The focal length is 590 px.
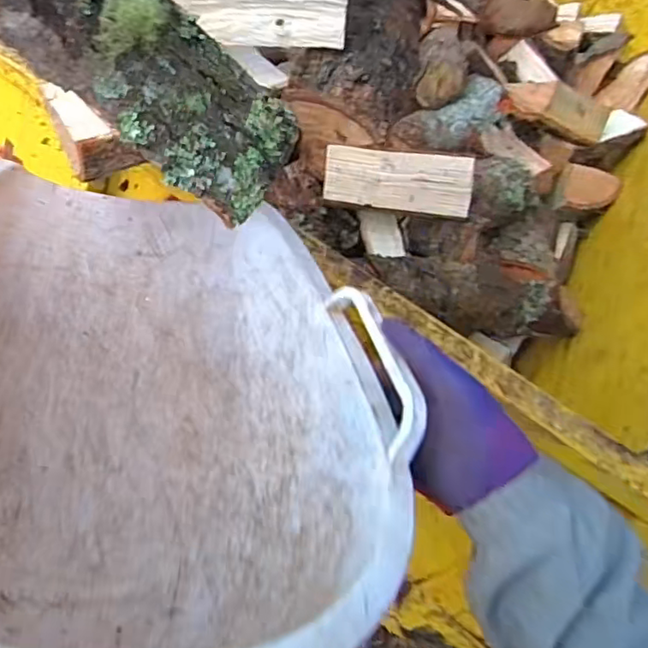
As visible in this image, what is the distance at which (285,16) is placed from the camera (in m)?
0.486

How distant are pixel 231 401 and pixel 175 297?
114 mm

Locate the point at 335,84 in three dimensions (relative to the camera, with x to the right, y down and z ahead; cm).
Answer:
(0.9, -22.2, 52.2)

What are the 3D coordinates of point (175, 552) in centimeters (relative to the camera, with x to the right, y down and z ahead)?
(-11.8, 16.9, 47.4)

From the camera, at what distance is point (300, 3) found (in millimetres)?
477

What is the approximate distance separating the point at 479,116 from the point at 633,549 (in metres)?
0.922

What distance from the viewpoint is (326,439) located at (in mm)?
490

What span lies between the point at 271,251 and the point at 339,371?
0.156 metres

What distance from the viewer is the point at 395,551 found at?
0.380 meters

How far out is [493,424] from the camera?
17.28 inches

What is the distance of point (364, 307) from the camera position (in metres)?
0.483

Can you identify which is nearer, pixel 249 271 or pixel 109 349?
pixel 109 349

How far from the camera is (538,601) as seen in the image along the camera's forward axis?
1.361 feet

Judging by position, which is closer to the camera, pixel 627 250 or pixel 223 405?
pixel 223 405

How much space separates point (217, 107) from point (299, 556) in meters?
0.328

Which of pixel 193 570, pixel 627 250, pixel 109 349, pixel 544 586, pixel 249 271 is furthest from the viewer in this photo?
pixel 627 250

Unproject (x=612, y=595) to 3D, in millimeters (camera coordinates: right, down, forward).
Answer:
(157, 148, 417)

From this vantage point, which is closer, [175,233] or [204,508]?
[204,508]

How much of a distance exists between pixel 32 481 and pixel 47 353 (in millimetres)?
107

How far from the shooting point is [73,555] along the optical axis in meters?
0.440

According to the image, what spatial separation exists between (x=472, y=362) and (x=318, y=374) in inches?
7.47

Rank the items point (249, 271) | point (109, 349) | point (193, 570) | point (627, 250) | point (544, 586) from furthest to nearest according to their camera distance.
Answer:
point (627, 250) > point (249, 271) > point (109, 349) > point (193, 570) > point (544, 586)

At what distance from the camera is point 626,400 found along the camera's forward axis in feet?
2.867
